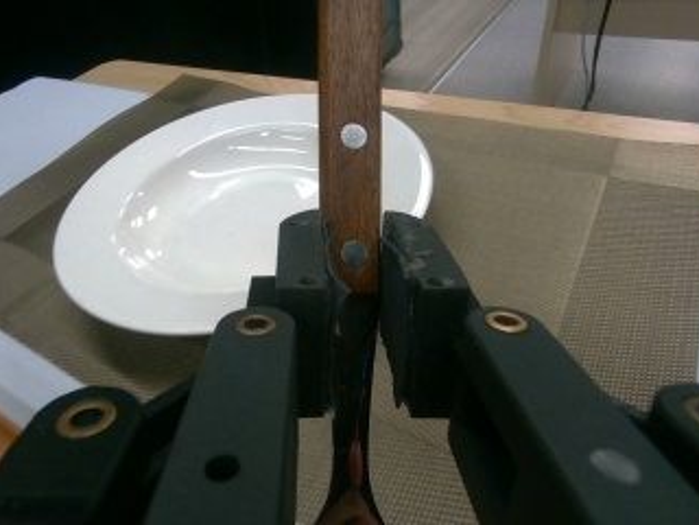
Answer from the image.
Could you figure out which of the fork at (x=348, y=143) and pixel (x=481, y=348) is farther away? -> fork at (x=348, y=143)
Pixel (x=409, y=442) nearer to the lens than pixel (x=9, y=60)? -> Yes.
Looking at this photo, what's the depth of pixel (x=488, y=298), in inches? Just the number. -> 9
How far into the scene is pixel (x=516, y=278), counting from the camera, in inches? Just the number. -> 10
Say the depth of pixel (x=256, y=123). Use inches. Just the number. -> 13
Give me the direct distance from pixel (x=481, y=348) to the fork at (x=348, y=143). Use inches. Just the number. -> 2
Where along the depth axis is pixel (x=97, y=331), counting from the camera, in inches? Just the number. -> 10
